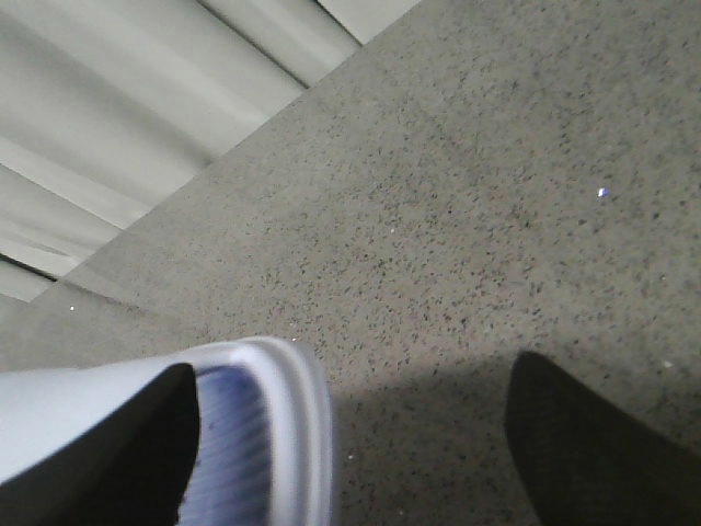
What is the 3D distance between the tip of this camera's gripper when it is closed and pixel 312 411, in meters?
0.068

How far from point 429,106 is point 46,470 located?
0.345 meters

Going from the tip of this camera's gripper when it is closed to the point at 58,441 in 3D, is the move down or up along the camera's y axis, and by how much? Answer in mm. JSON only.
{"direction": "down", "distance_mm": 31}

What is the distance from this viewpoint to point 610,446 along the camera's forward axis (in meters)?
0.078

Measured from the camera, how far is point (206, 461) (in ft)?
0.561

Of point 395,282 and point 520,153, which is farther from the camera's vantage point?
point 395,282

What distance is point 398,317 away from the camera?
1.004 feet

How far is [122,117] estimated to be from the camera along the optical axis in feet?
1.966

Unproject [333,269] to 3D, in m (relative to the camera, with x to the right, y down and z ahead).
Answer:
(-0.015, 0.012, 0.370)

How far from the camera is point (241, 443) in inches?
6.78

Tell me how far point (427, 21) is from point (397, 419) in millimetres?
316

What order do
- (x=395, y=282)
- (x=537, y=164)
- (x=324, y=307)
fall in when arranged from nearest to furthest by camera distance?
1. (x=537, y=164)
2. (x=395, y=282)
3. (x=324, y=307)

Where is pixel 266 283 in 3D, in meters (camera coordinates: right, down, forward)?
(-0.070, 0.025, 0.424)

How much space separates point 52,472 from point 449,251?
24.8 centimetres

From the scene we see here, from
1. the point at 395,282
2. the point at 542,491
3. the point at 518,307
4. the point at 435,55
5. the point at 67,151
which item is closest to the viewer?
the point at 542,491

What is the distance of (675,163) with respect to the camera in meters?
0.232

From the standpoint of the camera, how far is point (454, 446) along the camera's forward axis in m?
0.244

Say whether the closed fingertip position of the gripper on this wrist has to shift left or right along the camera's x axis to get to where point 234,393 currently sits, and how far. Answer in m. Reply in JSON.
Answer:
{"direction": "left", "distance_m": 0.040}

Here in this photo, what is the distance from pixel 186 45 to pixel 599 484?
0.523 metres

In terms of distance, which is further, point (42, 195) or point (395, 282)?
point (42, 195)

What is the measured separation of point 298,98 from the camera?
1.782 ft

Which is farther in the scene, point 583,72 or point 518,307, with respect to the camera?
point 583,72

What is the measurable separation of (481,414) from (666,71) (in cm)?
18.3

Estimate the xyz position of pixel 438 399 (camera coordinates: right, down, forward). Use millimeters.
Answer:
(41, 72, 261)

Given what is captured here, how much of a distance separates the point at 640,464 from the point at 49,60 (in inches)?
24.87

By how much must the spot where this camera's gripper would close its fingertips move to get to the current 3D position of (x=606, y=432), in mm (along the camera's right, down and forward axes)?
(37, -5, -36)

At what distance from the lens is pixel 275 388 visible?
175 mm
